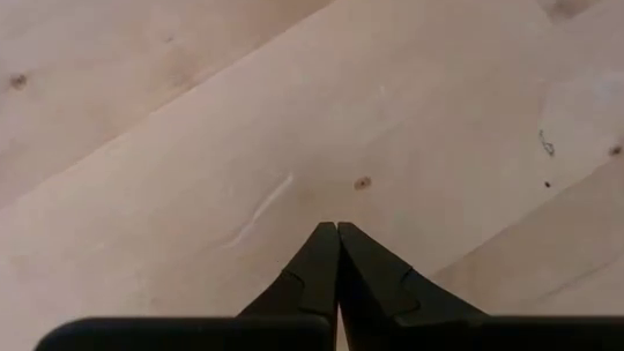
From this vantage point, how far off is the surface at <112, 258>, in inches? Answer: About 4.6 inches.
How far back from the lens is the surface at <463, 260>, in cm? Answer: Roughly 12.3 centimetres.
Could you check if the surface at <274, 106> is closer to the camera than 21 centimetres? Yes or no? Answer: yes
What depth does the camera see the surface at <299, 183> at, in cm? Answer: 12.2 centimetres from the camera.
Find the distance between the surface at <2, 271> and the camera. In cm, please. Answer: Roughly 11.6 centimetres.
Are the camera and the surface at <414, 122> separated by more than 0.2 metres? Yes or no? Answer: no
